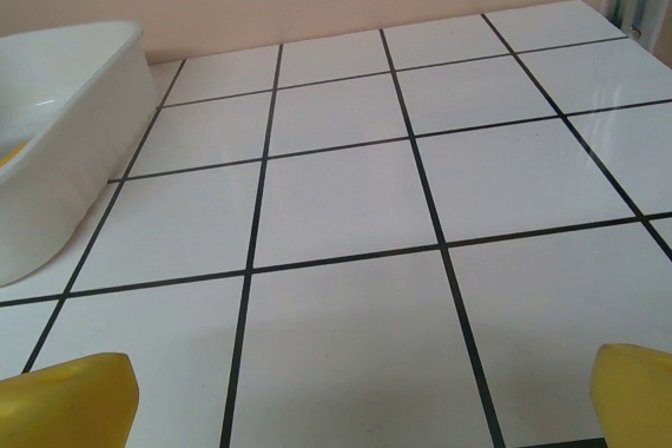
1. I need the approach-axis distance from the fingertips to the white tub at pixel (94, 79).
Still 22.5 centimeters.
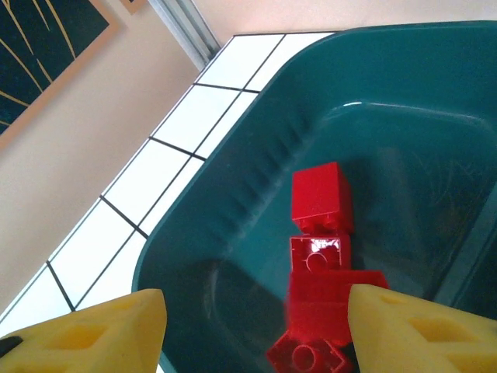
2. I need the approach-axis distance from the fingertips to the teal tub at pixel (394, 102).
Still 17.3 centimeters.
